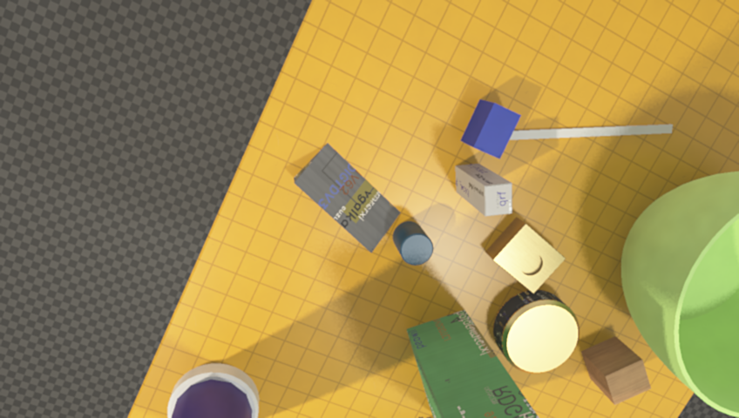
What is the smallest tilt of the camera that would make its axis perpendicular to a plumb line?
73°
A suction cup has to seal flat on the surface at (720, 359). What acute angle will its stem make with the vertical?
74°
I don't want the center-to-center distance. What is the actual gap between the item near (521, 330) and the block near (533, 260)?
0.2 inches
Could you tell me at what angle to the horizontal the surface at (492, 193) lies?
0°
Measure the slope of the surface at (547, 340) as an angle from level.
0°
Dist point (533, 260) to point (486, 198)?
5.3 inches
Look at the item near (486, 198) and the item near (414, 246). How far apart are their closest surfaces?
1.9 inches
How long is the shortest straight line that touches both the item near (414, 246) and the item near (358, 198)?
0.3 inches
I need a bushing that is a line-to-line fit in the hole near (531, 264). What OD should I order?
1.0 inches
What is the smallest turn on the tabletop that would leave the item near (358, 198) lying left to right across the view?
45°
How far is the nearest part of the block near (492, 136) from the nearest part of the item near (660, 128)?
0.4 inches
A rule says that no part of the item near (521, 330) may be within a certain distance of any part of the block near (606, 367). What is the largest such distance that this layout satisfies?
1.3 inches
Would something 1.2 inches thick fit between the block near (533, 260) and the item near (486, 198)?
yes
